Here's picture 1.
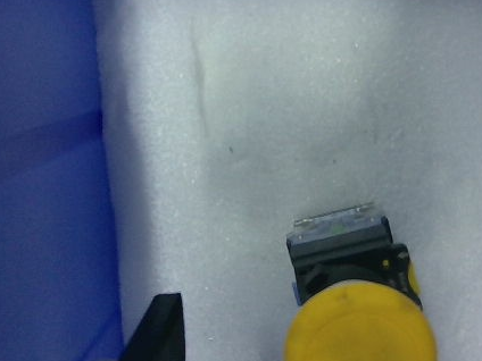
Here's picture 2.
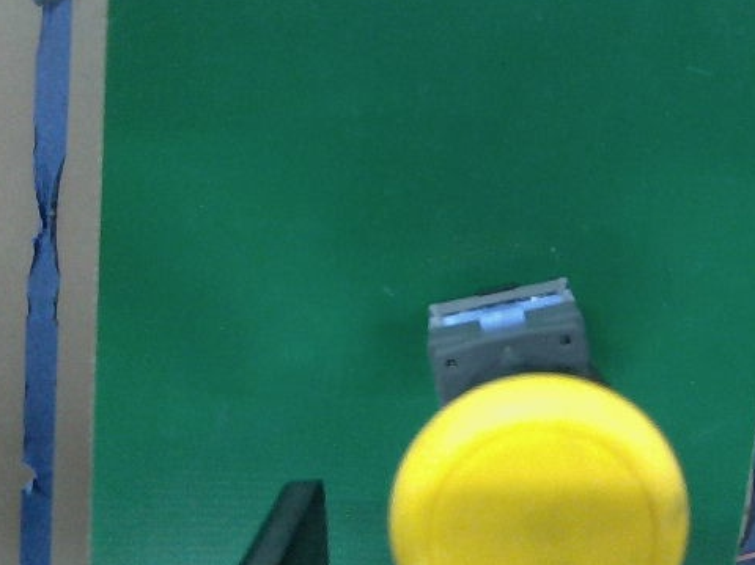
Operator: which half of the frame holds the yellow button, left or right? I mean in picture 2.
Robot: Right.
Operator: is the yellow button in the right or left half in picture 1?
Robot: Right.
